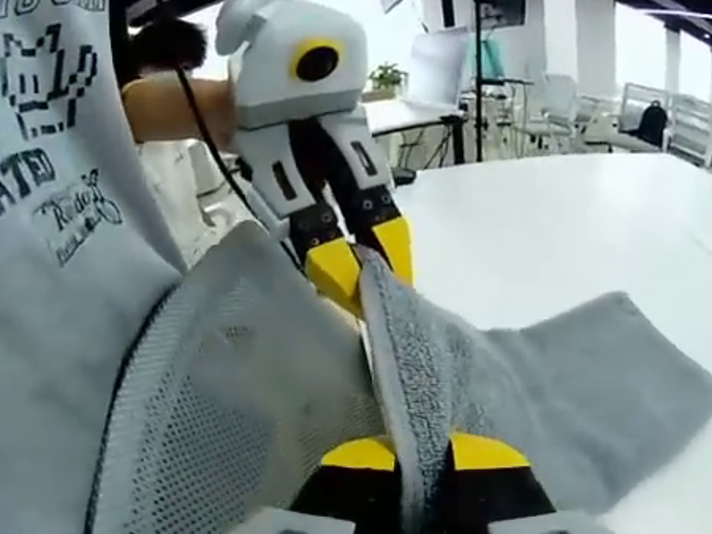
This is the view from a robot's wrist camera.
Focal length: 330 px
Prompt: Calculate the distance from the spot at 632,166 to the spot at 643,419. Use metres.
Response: Approx. 0.834 meters

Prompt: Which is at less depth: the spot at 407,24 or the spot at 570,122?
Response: The spot at 570,122

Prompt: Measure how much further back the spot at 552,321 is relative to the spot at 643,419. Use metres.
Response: Approx. 0.121 meters

